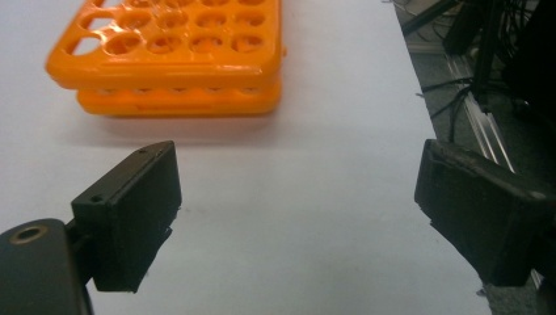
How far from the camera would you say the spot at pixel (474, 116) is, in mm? around 1038 mm
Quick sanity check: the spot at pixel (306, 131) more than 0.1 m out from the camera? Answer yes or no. yes
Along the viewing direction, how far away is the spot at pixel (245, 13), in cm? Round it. around 17 cm
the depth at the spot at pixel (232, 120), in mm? around 187 mm
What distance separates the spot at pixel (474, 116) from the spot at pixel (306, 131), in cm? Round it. around 112 cm
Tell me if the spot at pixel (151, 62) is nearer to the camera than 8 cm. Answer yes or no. no
